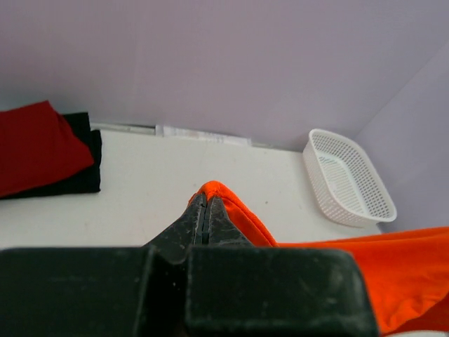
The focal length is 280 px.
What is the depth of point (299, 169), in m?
0.92
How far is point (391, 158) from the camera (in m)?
0.91
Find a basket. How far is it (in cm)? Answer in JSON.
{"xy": [351, 193], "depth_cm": 93.0}
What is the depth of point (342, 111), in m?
0.93
